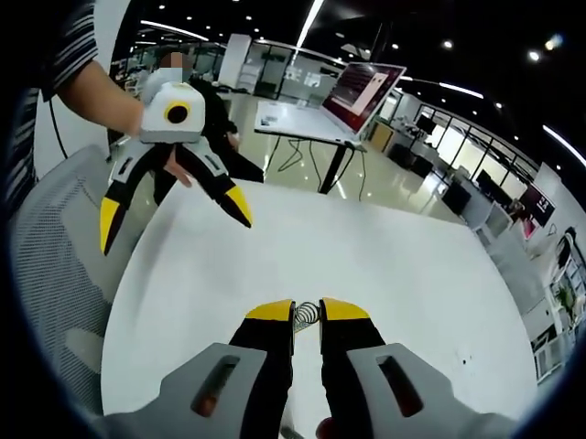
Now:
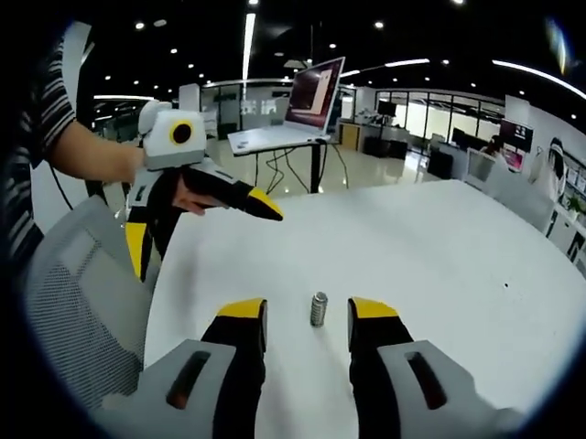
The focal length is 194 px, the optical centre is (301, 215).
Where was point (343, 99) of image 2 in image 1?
[387, 99]
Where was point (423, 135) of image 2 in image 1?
[450, 163]
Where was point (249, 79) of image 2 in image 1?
[303, 48]
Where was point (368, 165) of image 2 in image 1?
[388, 172]
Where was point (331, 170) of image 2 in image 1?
[351, 167]
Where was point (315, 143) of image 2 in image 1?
[343, 144]
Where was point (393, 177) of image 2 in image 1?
[407, 191]
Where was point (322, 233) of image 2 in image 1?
[314, 244]
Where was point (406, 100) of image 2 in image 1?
[447, 123]
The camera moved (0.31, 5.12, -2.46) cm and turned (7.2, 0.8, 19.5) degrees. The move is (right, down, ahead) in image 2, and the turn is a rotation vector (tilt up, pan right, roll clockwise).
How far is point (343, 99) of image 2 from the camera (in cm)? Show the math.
Match in image 1: (387, 99)
Lens distortion: too large to triangulate
Depth ~ 487.0 cm
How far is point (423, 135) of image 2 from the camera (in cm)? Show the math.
Match in image 1: (450, 163)
Lens distortion: too large to triangulate
Depth ~ 418.1 cm
